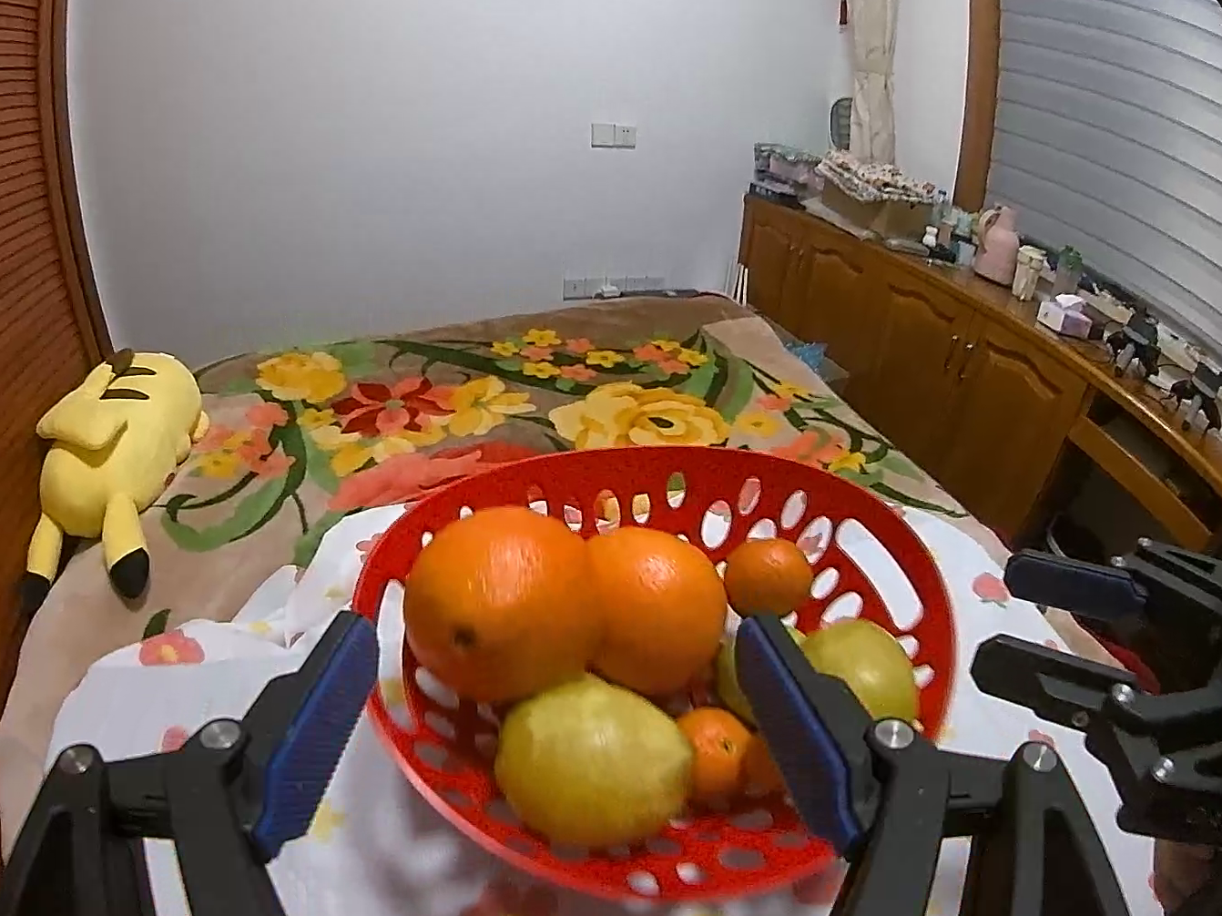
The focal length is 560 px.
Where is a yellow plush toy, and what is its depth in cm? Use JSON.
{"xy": [120, 434], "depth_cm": 64.9}
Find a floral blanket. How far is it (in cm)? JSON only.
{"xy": [318, 434], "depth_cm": 96.0}
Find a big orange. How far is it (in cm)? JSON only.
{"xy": [500, 606], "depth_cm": 18.2}
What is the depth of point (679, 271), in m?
2.169
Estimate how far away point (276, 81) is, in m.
1.319
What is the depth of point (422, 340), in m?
1.243
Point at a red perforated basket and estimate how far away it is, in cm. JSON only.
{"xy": [743, 849], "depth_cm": 16.5}
